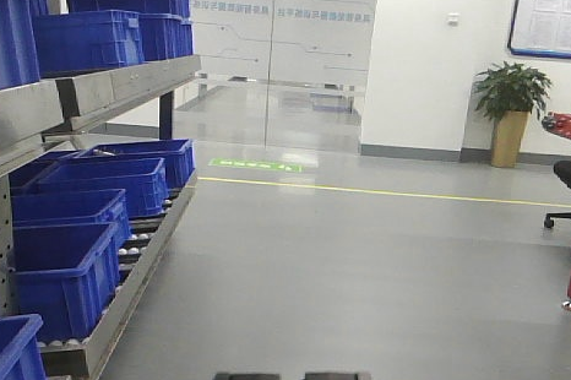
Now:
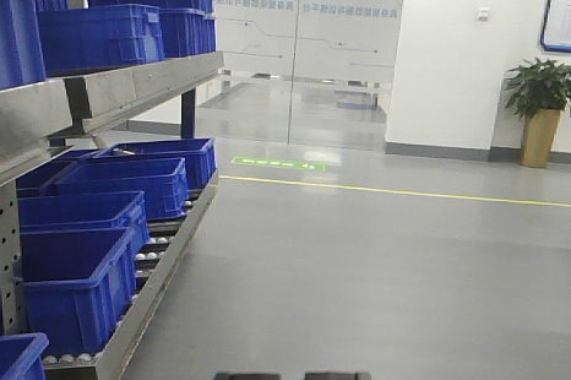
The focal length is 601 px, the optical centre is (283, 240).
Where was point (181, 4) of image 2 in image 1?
[160, 9]
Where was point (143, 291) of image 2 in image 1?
[127, 283]
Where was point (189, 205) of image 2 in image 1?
[168, 203]
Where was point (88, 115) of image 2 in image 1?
[77, 114]
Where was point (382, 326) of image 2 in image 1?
[356, 317]
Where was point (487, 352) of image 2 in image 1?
[454, 340]
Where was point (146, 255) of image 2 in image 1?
[128, 250]
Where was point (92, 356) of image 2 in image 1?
[80, 341]
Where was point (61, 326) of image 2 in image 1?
[51, 313]
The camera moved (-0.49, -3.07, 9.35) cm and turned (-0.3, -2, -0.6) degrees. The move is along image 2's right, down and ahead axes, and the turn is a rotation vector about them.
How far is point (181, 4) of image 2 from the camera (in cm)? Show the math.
Same point in image 1: (160, 9)
Lens distortion: small
Corrected for the turn = (160, 9) rotated by (0.3, 2, 0.6) degrees = (184, 6)
Parallax in x = 184 - 181 = 3 px, too small to triangulate
Depth: about 243.6 cm
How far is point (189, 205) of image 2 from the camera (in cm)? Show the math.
Same point in image 1: (168, 203)
Lens distortion: small
Corrected for the turn = (168, 203) rotated by (0.3, 2, 0.6) degrees = (190, 199)
Parallax in y = 199 - 205 = -6 px, too small to triangulate
Depth: about 236.0 cm
